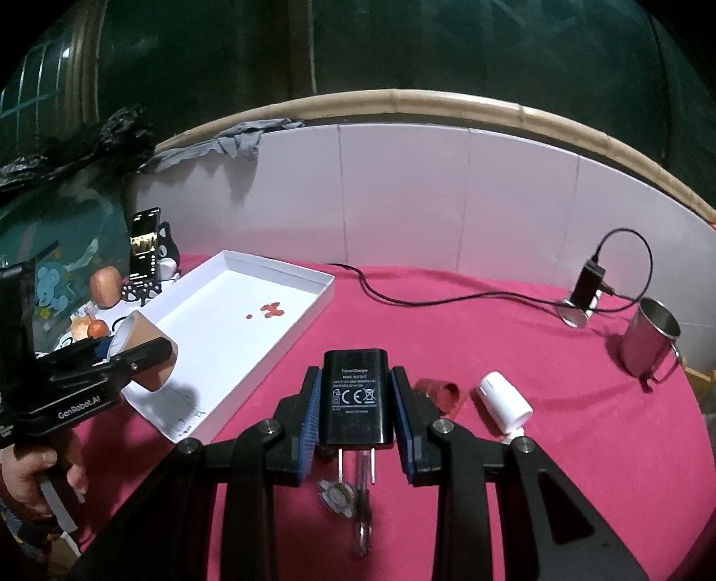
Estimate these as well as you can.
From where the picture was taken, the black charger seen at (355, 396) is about 102 millimetres away.
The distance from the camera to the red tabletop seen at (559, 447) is 192 millimetres.
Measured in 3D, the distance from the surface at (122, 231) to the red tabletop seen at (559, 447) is 902 millimetres.
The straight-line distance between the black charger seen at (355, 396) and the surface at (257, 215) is 457 millimetres.
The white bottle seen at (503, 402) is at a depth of 218 millimetres.
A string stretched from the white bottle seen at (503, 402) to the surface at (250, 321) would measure 337 millimetres.
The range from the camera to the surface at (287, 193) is 438 millimetres.
